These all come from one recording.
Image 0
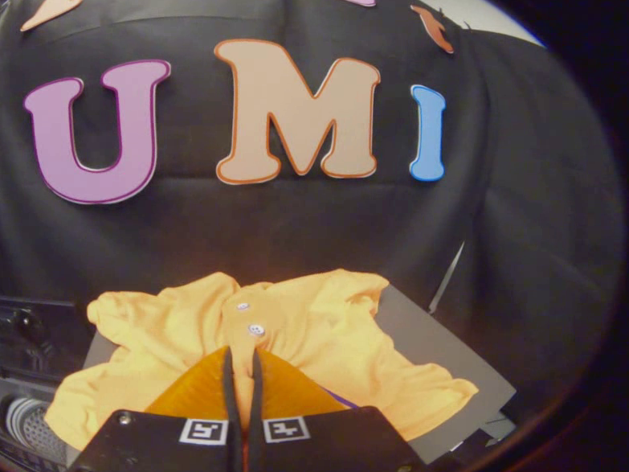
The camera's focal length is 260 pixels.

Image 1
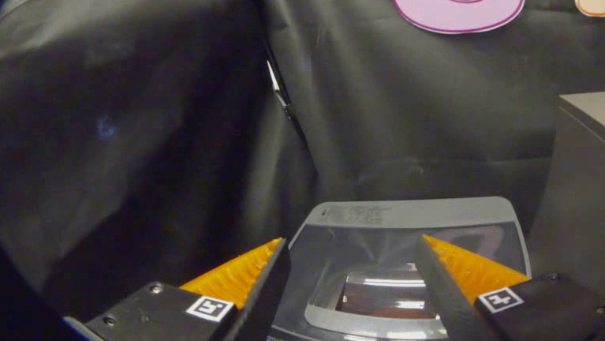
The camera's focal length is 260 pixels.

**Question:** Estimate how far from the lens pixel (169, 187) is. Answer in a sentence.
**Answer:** In this image, the depth of pixel (169, 187) is roughly 0.336m.

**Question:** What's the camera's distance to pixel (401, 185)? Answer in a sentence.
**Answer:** Pixel (401, 185) sits 0.355m from the camera.

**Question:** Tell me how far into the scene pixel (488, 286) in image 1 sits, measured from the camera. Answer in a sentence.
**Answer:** Judging by eye, pixel (488, 286) in image 1 is 0.076m from the camera.

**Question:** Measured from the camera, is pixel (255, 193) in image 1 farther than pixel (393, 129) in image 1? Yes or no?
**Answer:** yes

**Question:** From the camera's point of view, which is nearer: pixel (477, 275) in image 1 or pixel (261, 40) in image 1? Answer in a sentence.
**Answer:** Looking at pixel (477, 275) in image 1 and pixel (261, 40) in image 1, the camera sits closer to pixel (477, 275) in image 1.

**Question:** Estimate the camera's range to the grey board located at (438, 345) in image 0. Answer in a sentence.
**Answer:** The distance from the camera to the grey board located at (438, 345) in image 0 is 0.265m.

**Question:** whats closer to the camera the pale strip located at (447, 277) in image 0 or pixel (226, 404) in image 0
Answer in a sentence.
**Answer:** Comparing the pale strip located at (447, 277) in image 0 and pixel (226, 404) in image 0, the smaller distance from the camera belongs to pixel (226, 404) in image 0.

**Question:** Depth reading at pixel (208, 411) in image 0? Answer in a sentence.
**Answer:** From the lens, pixel (208, 411) in image 0 is about 0.069m away.

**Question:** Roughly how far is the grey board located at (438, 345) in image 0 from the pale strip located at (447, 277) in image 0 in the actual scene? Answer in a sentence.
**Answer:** The distance from the grey board located at (438, 345) in image 0 to the pale strip located at (447, 277) in image 0 is 0.777m.

